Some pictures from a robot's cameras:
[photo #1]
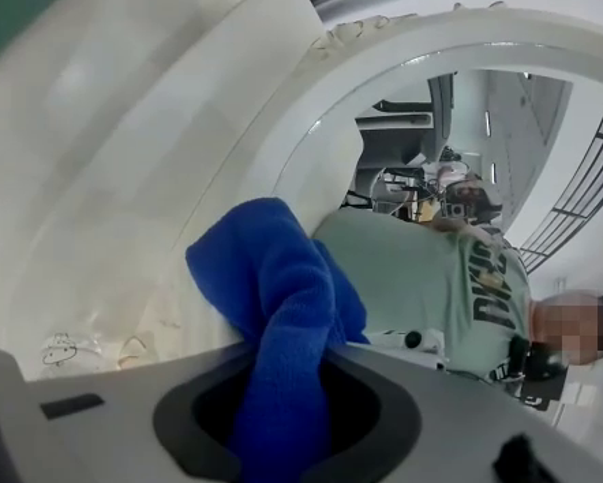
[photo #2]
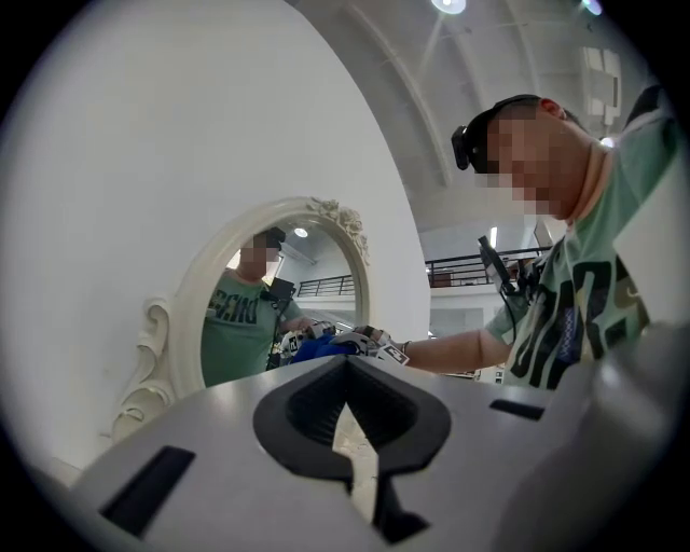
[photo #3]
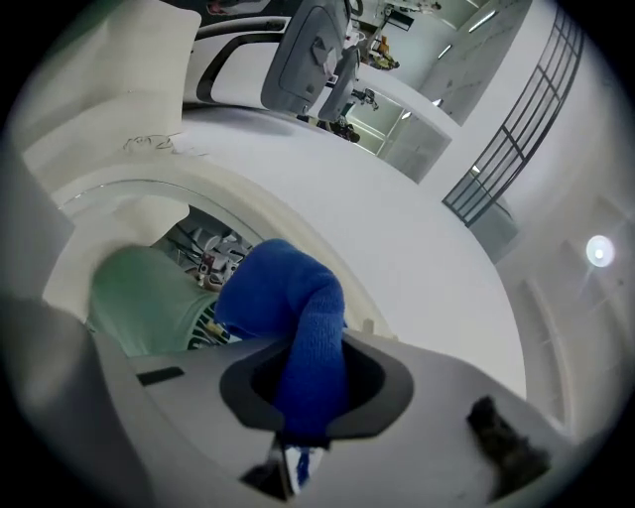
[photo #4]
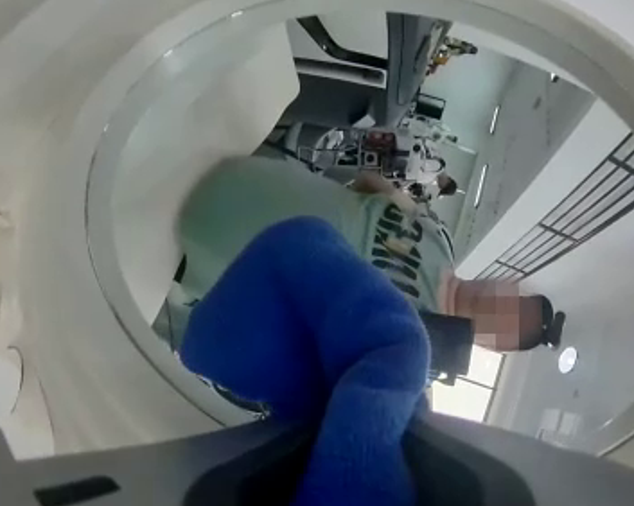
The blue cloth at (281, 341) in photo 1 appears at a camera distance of 80mm.
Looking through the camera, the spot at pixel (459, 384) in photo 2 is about 61mm away.
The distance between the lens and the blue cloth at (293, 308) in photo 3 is 102mm.
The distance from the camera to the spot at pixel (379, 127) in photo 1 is 768mm.
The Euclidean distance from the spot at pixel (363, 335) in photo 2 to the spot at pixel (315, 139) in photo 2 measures 642mm.
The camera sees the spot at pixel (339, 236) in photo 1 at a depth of 564mm.
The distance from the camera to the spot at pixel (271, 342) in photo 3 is 79mm.
